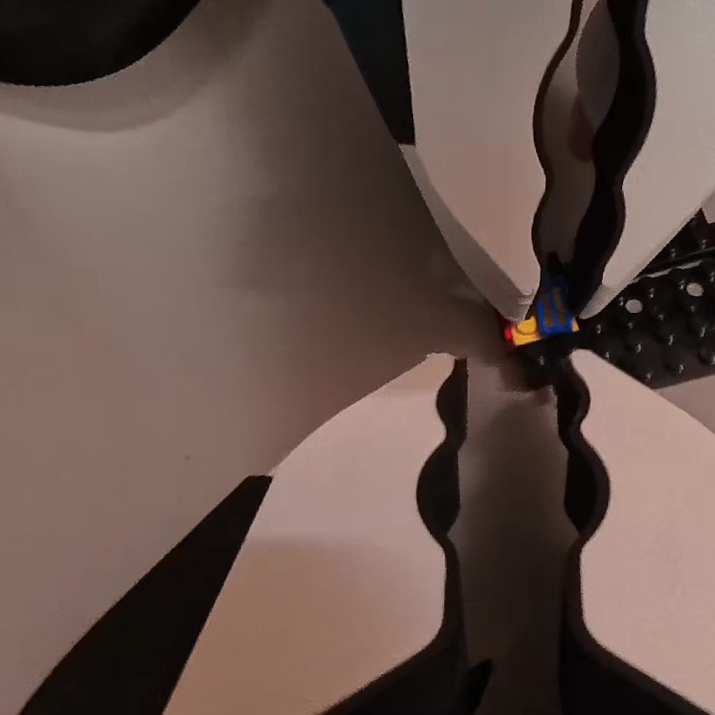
The range offset of point (x=598, y=190) beyond point (x=638, y=635) is 6.8 cm.
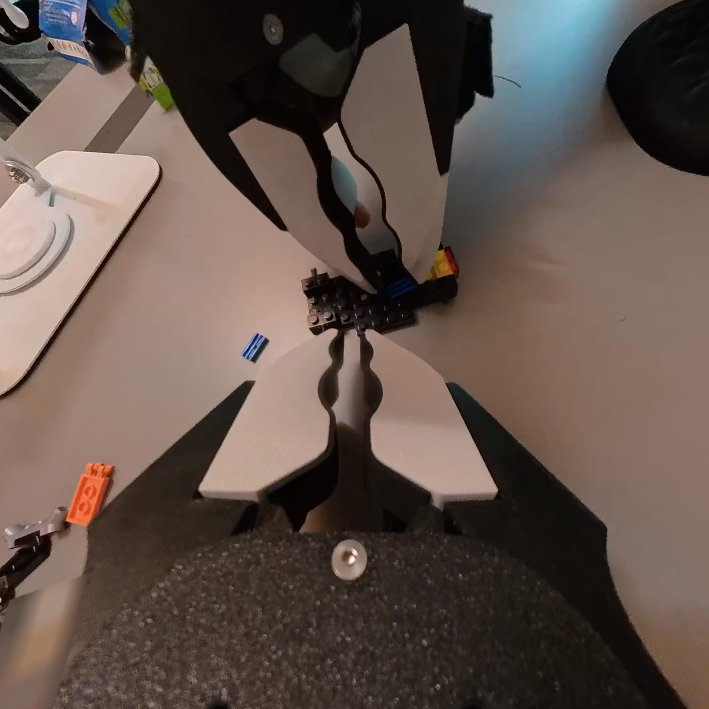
The range offset of point (x=182, y=273) beyond point (x=216, y=377) is 3.6 cm.
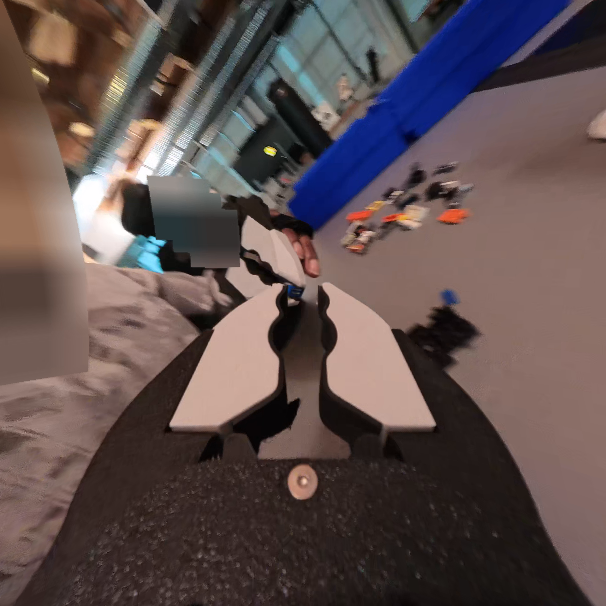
The range offset of point (x=282, y=27) beyond point (x=519, y=331) is 458.6 cm.
